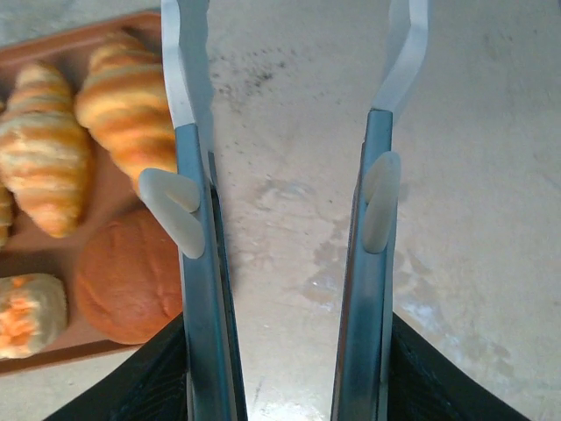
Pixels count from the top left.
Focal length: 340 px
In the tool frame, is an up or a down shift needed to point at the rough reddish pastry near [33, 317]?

Down.

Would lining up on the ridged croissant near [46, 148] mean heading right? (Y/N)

N.

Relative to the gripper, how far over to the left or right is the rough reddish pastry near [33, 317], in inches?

Left 7.0 inches.

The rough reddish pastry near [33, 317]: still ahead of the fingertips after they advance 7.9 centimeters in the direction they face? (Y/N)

Y.

